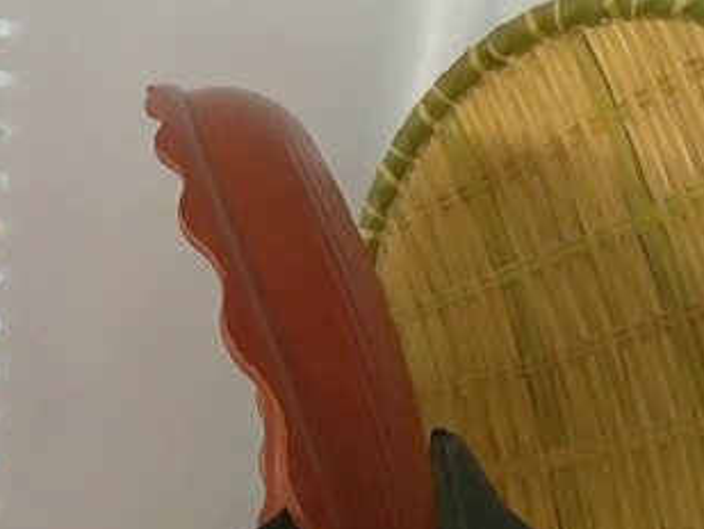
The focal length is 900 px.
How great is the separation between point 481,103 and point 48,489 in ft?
0.515

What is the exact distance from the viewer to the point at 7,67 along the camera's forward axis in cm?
22.2

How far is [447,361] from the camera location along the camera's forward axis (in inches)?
10.54

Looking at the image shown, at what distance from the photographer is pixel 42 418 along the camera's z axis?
233 mm

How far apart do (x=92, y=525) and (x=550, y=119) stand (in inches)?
6.51

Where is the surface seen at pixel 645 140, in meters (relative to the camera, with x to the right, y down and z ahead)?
(0.075, -0.031, 0.225)

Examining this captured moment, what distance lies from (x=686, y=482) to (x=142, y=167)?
16.4 centimetres

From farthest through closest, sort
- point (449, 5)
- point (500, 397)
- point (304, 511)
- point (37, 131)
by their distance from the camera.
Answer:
point (449, 5) → point (500, 397) → point (37, 131) → point (304, 511)

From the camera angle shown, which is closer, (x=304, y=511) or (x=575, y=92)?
(x=304, y=511)

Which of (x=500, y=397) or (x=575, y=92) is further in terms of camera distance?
(x=500, y=397)

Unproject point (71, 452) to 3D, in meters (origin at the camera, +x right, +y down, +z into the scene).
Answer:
(-0.074, 0.050, 0.238)

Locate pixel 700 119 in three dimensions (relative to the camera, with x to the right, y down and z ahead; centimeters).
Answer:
(8.4, -3.5, 21.4)

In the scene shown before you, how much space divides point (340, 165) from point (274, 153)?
0.176m

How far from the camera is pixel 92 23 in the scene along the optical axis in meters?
0.232

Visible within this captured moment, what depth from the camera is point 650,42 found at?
0.220 meters

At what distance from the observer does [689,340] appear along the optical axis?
0.721 feet

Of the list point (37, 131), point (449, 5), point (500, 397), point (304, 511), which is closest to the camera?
point (304, 511)

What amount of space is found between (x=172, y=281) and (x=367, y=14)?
104mm

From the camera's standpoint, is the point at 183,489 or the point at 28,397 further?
the point at 183,489

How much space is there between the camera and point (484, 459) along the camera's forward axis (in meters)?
0.258

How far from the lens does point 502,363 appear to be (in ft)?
0.845

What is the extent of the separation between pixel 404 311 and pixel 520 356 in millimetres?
41

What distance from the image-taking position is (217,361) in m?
0.265
